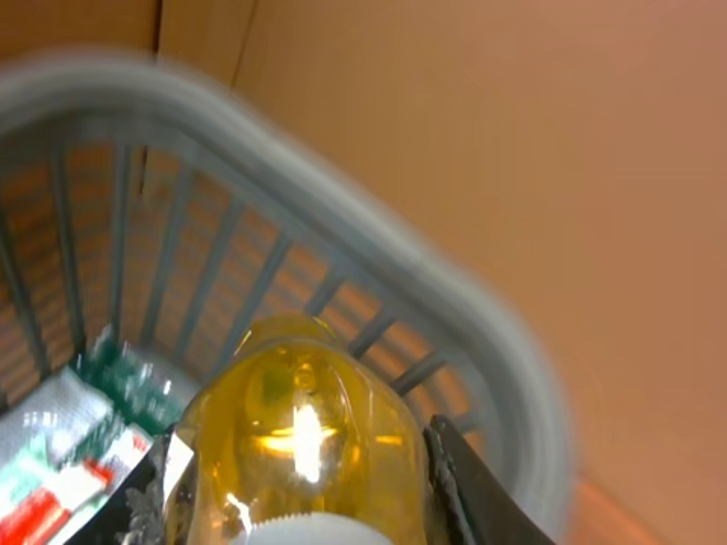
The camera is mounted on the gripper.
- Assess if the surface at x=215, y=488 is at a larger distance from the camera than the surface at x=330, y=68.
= No
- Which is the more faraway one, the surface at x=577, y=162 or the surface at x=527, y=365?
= surface at x=577, y=162
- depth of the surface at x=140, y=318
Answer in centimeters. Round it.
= 36
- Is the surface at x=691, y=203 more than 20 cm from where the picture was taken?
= Yes
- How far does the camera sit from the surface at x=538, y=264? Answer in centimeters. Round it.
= 47
